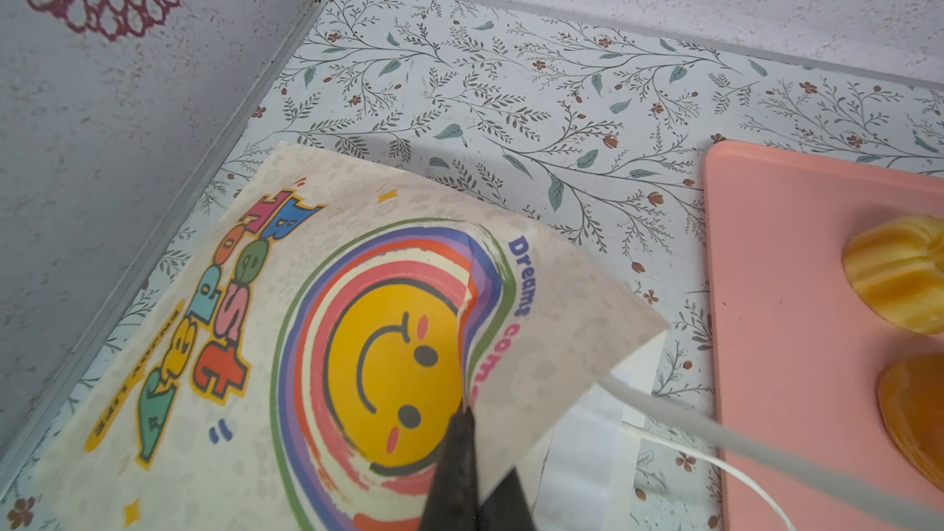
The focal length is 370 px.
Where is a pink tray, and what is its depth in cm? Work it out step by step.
Location: (802, 349)
Edge pixels: (871, 166), (871, 483)
Size in the image = 483 − 166 = 317 px
True size ≈ 27.4 cm
Depth = focal length × true size ÷ size in the image = 370 × 27.4 ÷ 317 = 32.0 cm
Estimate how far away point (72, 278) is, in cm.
34.3
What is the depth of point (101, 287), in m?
0.368
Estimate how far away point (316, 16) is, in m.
0.498
